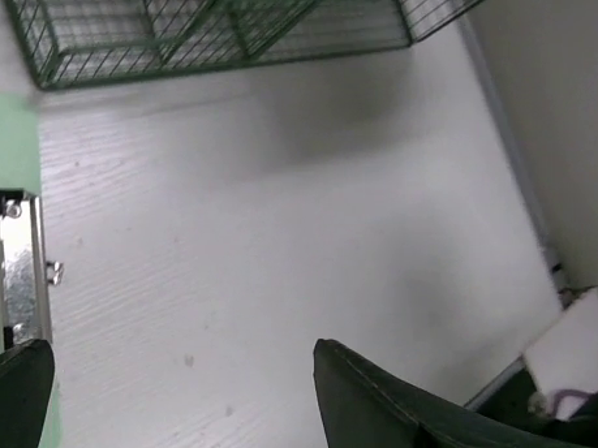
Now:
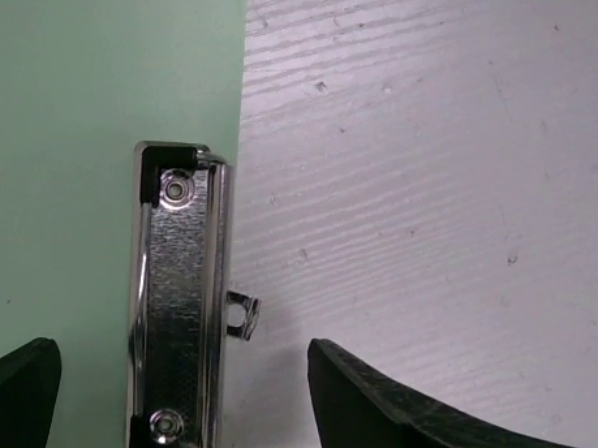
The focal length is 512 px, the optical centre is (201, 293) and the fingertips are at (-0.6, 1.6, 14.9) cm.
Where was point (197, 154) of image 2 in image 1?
[23, 193]
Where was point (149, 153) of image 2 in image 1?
out of view
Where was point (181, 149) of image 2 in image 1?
[15, 191]
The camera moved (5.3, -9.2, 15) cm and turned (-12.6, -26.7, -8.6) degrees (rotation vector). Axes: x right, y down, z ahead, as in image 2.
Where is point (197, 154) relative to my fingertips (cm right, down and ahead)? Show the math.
Same point in image 1: (23, 193)
Lens distortion: small
Corrected for the turn = (23, 193) rotated by (12.6, 26.7, 8.6) degrees = (291, 66)
Parallax in x = 291 - 197 = 94 px
Pixels from centre = 291 - 201 = 90 px
Depth = (focal length * move right - pixels from centre * move ahead) / parallax = (512 * 5.3 - 90 * 15) / 94 = (2713.6 - 1350) / 94 = 1363.6 / 94 = 14.5 cm
Right of the camera = (x - centre x) * depth / focal length = (197 - 201) * 14.5 / 512 = -0.1 cm
Down from the camera = (y - centre y) * depth / focal length = (154 - 293) * 14.5 / 512 = -3.9 cm
From the fingertips = (right, down, depth) - fingertips = (-0.1, -3.9, 14.5) - (-0.6, 1.6, 14.9) = (0.5, -5.5, -0.4) cm
Between the fingers? no
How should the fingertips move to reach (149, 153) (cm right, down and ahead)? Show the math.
Same point in image 1: out of view, so can't triangulate
Estimated depth ≈ 14.7 cm
Right of the camera = (x - centre x) * depth / focal length = (149 - 201) * 14.7 / 512 = -1.5 cm
Down from the camera = (y - centre y) * depth / focal length = (153 - 293) * 14.7 / 512 = -4.0 cm
From the fingertips = (right, down, depth) - fingertips = (-1.5, -4.0, 14.7) - (-0.6, 1.6, 14.9) = (-0.9, -5.6, -0.2) cm
Between the fingers? no
